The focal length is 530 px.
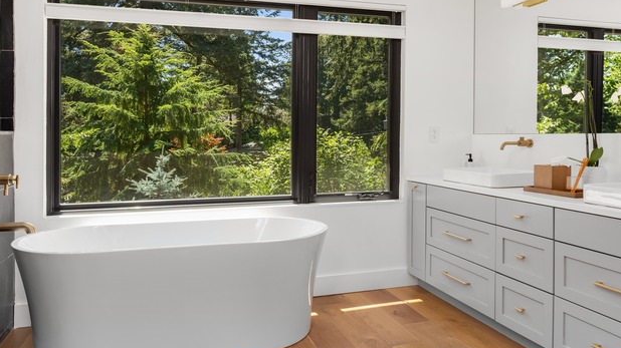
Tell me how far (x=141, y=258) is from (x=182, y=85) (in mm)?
1338

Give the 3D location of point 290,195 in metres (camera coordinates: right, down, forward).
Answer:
(-0.13, 0.14, 3.61)

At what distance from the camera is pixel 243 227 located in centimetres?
329

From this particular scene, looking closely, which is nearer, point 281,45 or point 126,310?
point 126,310

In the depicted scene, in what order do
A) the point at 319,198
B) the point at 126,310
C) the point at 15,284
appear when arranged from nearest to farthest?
the point at 126,310 → the point at 15,284 → the point at 319,198

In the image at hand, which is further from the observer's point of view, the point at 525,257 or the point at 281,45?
the point at 281,45

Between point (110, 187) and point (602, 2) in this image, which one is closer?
point (602, 2)

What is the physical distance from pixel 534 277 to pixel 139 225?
2177mm

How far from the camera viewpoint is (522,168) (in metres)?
3.37

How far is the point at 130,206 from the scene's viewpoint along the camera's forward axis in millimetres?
3312

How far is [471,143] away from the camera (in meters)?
3.86

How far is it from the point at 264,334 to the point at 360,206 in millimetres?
1284

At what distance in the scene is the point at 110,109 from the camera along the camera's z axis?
3.24 metres

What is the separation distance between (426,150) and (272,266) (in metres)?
1.65

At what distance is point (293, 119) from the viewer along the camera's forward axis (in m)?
3.56

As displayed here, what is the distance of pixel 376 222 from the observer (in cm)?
368

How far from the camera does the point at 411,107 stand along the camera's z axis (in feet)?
12.1

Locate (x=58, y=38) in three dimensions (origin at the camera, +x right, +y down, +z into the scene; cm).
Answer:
(-144, -78, 314)

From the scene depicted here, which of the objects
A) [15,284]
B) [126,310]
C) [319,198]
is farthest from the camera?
[319,198]

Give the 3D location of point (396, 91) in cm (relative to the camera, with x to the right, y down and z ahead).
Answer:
(60, -57, 373)

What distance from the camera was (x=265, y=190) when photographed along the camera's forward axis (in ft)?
11.7

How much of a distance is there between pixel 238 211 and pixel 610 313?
2.15 m

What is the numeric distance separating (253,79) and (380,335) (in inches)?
70.1
